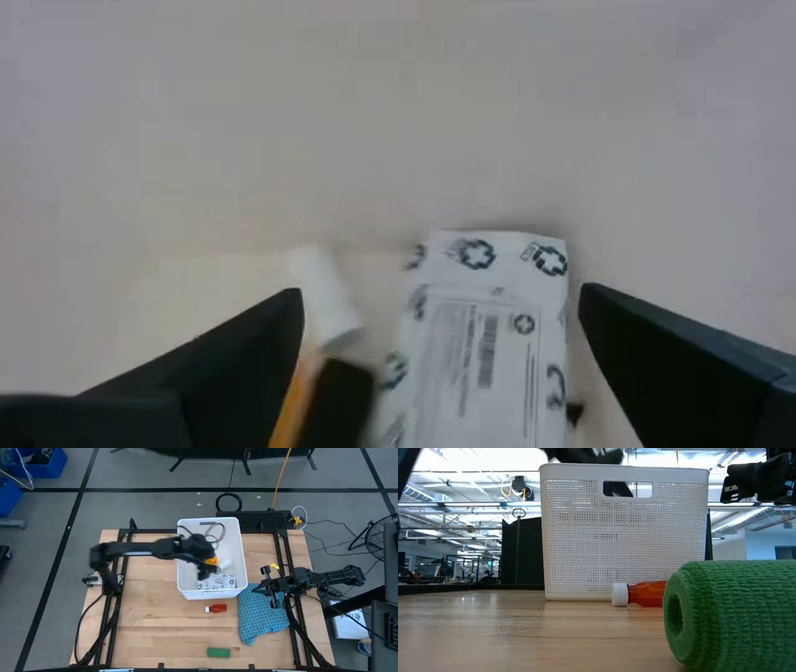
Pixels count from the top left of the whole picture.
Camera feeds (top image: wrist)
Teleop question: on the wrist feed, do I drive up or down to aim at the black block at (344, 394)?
Down

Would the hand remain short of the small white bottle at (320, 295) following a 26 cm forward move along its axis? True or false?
False

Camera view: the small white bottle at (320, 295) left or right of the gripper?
Left

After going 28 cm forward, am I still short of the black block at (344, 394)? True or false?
False

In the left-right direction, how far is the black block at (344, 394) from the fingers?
5.2 cm to the left

